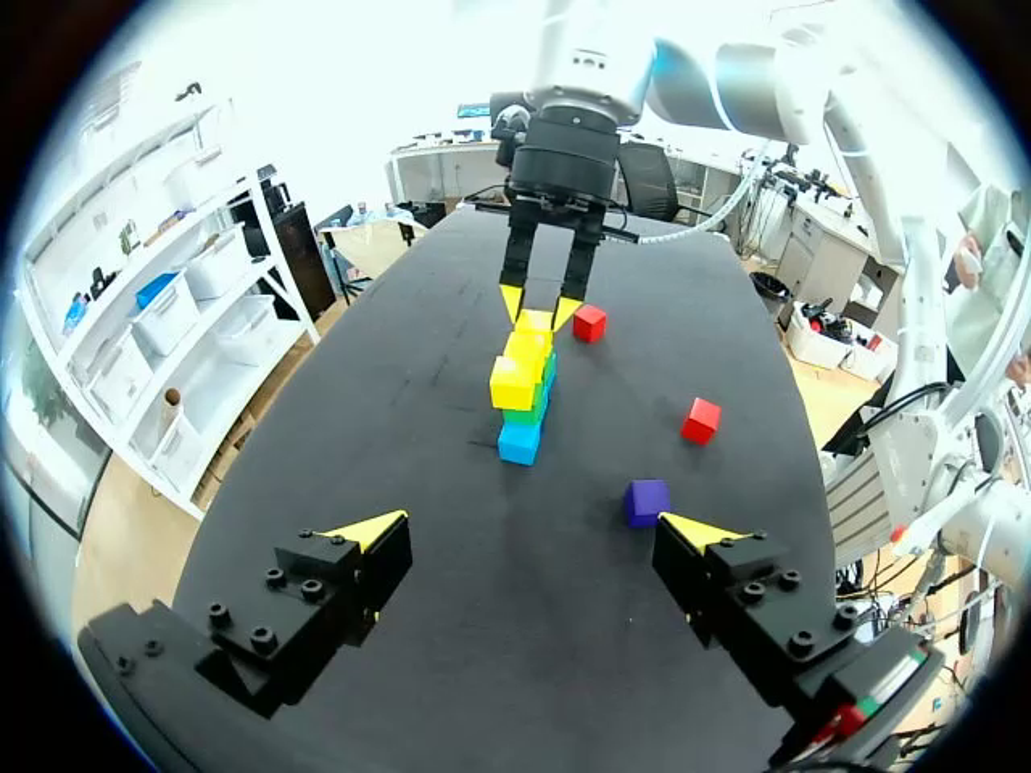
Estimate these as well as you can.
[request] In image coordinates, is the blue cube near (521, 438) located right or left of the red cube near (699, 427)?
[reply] Left.
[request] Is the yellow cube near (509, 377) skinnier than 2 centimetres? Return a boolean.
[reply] False
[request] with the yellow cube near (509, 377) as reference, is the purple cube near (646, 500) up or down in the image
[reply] Down.
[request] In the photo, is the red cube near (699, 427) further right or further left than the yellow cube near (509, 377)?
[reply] Right.
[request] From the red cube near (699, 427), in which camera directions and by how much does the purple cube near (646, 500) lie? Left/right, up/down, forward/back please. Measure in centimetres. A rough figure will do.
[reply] Left 7 centimetres, then down 5 centimetres, then back 5 centimetres.
